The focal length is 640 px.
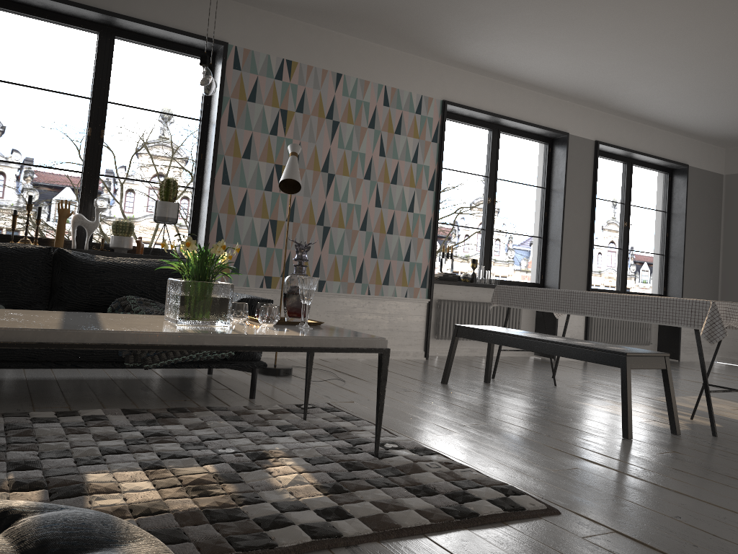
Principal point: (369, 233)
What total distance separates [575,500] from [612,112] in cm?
632

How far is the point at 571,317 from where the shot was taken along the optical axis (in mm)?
7413

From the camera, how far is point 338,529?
185 cm

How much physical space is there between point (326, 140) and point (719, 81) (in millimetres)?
4009

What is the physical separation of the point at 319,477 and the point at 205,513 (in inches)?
20.2

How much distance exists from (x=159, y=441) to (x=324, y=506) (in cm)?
93

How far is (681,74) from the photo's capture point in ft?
20.6

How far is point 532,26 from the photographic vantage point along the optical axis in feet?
17.8

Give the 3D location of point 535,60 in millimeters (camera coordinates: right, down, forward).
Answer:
(1625, -1686, 6239)

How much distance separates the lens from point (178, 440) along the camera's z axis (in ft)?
8.71

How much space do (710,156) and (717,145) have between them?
0.64ft

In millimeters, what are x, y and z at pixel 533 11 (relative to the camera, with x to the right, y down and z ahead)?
(1326, -1788, 5136)

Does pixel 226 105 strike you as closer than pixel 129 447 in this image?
No

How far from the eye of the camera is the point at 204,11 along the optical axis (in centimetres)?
528

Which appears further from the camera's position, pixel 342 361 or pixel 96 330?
pixel 342 361

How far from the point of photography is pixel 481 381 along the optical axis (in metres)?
5.16

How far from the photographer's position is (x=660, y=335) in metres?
8.63

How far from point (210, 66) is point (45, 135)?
1334 inches

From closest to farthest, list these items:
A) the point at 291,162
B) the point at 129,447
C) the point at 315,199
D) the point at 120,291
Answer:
the point at 129,447
the point at 120,291
the point at 291,162
the point at 315,199

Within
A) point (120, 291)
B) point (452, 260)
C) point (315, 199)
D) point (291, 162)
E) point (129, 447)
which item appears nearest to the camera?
point (129, 447)

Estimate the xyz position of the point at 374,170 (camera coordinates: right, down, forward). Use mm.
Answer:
(52, -599, 6091)

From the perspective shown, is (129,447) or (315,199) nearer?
(129,447)

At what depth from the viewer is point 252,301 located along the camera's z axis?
373 centimetres
